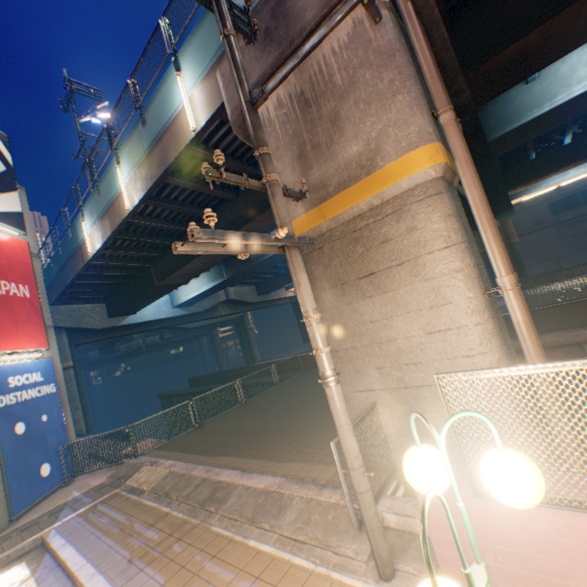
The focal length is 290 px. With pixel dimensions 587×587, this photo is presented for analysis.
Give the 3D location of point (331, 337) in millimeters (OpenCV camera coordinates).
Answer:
(731, 837, 5637)

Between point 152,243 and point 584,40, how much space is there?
668 inches

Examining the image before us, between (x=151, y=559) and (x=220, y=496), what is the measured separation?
145 cm

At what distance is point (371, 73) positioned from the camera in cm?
461

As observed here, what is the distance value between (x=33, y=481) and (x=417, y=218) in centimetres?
1290

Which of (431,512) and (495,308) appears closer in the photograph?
(431,512)

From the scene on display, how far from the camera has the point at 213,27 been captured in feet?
25.5

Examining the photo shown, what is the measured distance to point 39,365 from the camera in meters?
10.5

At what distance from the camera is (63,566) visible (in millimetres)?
5812

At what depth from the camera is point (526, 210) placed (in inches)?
1414

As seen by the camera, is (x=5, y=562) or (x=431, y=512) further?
(x=5, y=562)

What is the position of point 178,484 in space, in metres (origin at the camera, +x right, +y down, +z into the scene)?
(-2.84, 4.72, 7.25)

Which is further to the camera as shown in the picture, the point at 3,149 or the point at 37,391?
the point at 3,149

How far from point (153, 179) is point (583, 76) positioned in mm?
14998

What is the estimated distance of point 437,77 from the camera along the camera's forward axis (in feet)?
14.9

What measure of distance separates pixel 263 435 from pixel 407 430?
5.29 metres

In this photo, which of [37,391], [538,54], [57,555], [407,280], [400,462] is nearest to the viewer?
[407,280]

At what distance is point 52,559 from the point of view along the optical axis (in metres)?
6.18

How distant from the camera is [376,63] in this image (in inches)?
179

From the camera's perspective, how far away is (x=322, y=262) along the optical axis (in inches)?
220

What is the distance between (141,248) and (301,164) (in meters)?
13.8

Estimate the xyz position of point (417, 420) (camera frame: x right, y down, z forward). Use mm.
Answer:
(2015, 2059, 4758)

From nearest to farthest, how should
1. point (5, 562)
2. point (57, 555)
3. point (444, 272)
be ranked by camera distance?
point (444, 272) → point (57, 555) → point (5, 562)
